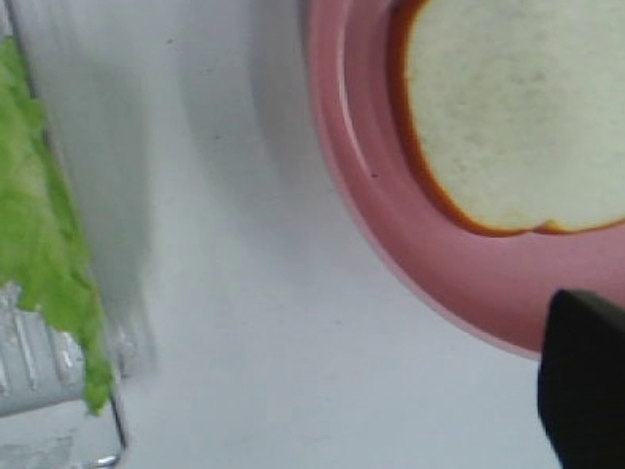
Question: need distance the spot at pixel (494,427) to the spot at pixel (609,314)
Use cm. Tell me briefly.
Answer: Best guess: 23 centimetres.

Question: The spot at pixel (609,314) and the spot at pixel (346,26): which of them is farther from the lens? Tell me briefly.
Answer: The spot at pixel (346,26) is further.

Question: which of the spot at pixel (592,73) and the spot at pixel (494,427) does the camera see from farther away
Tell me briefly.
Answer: I'd go with the spot at pixel (494,427).

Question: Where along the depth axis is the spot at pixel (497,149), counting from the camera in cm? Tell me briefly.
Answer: Maybe 28 centimetres.

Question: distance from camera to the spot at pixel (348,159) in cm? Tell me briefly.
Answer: It's 28 centimetres away.

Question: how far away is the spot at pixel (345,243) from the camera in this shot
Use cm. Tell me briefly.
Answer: I'd say 31 centimetres.

